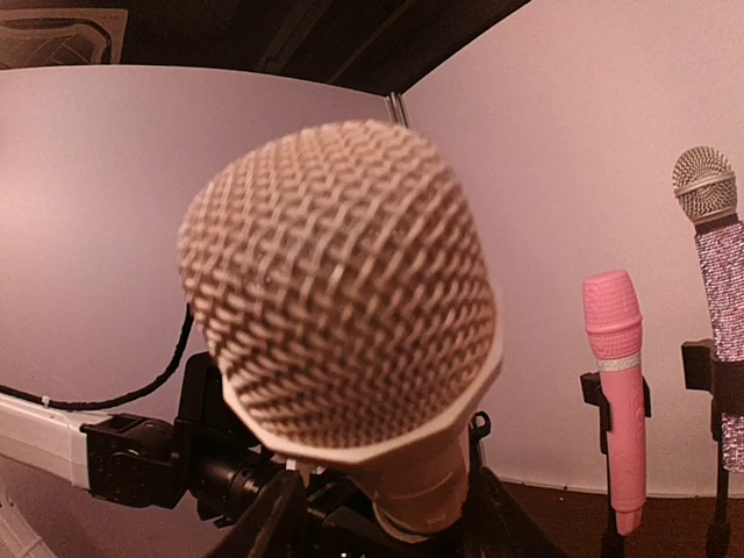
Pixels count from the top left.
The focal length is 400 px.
**Question:** Bucketing x into two bins where bin 0 is the left half, which does the part of the stand at column 613, row 541 fall in, column 0 or column 1?
**Answer:** column 1

**Question:** Would the left arm have the shorter reach to the stand at column 613, row 541, if arms stood at the photo's left and right edges?
**Answer:** no

